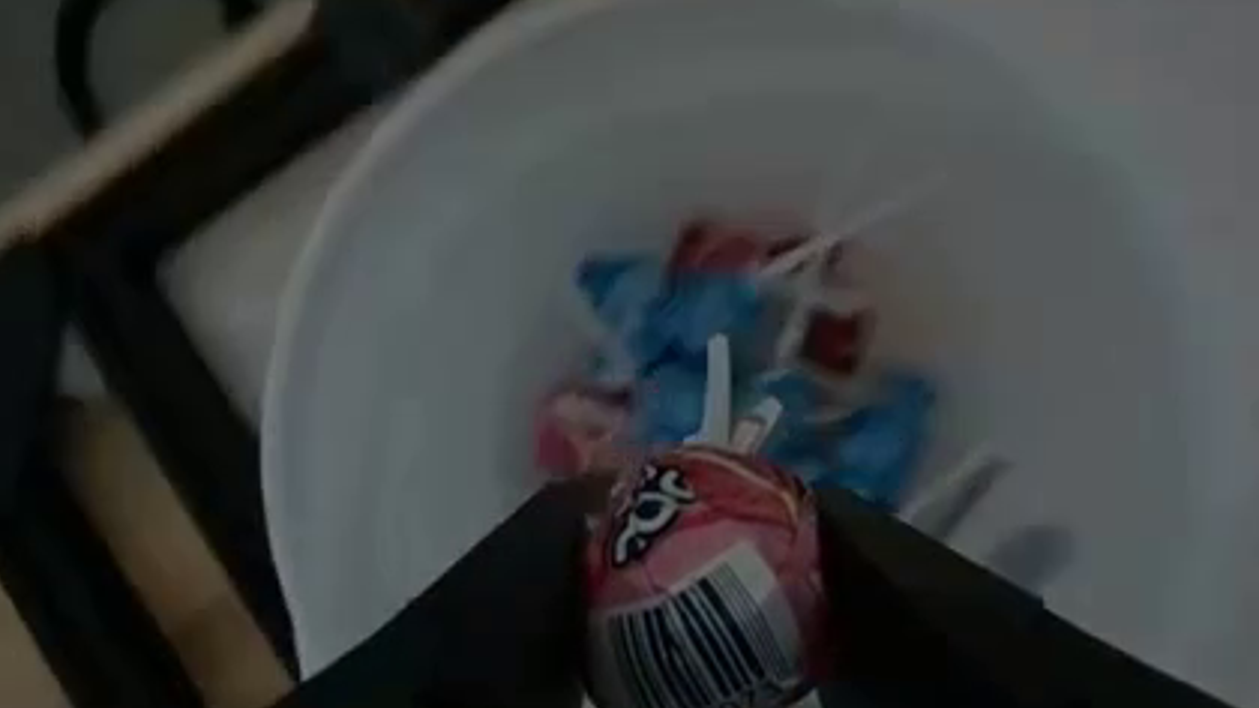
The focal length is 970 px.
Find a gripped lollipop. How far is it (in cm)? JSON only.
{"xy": [699, 601], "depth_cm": 8.4}
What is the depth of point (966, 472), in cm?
25.6
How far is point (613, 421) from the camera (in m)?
0.240
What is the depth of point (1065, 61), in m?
0.261
